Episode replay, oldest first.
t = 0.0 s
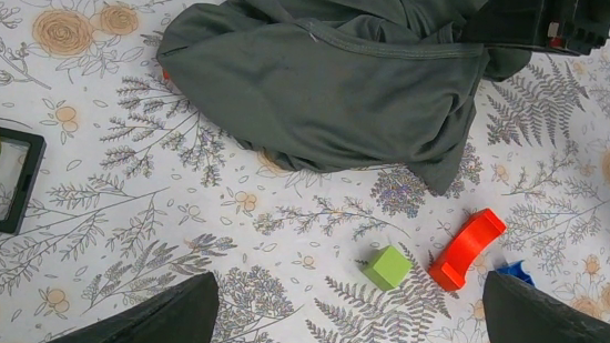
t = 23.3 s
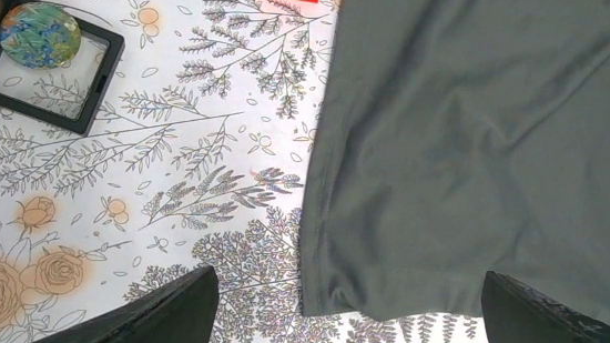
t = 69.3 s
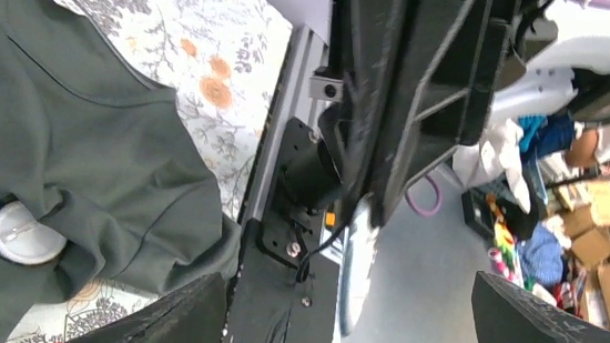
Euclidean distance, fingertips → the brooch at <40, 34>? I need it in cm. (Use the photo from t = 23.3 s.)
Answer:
26.8
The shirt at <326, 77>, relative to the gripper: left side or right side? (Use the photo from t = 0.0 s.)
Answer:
left
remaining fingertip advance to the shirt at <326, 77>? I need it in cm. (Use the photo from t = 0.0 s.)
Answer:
25.0
